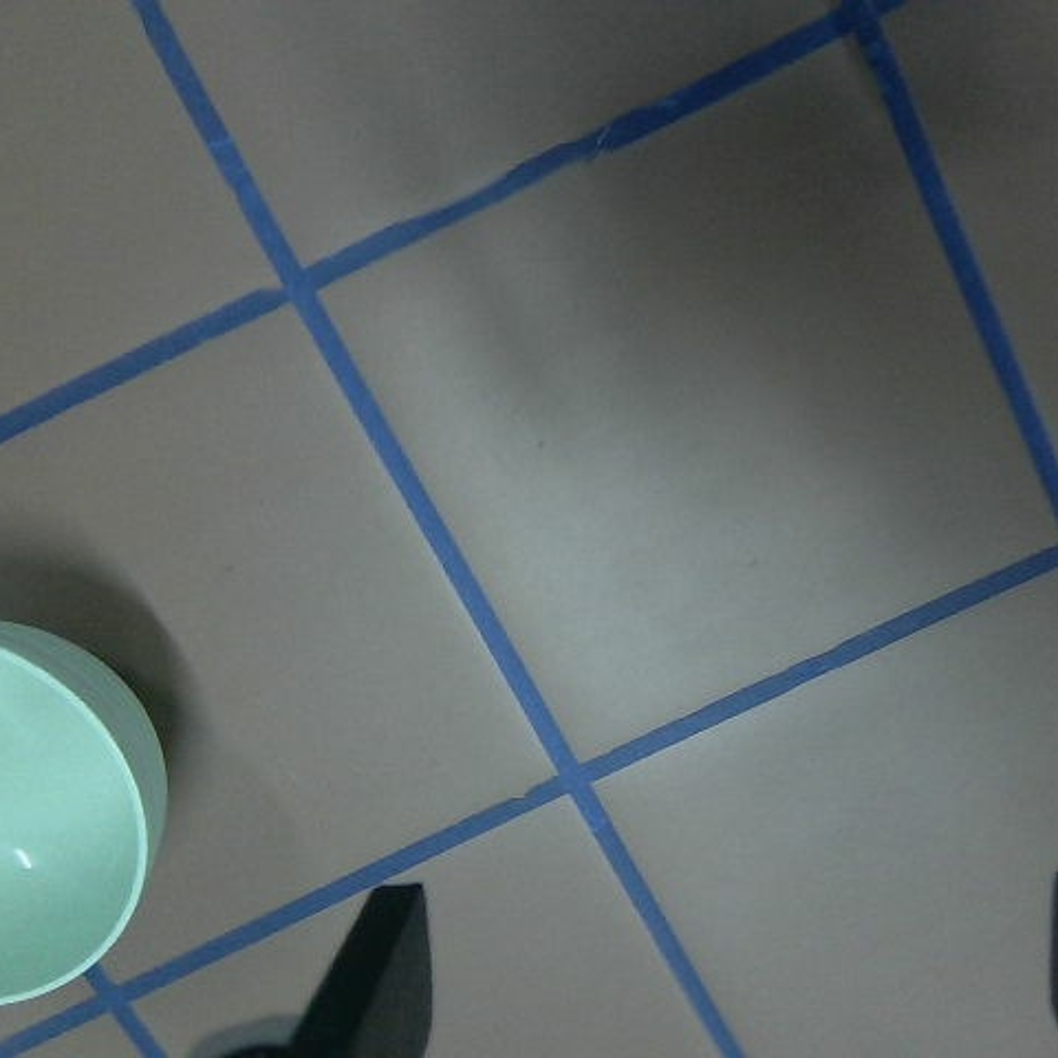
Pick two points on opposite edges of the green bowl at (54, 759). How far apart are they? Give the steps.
Physical span ≈ 12.9 cm
Opposite edges: (55, 638), (55, 988)
Span in the image = 988 - 638 = 350 px
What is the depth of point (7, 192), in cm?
38.2
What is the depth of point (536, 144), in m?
0.390
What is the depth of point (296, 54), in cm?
37.8
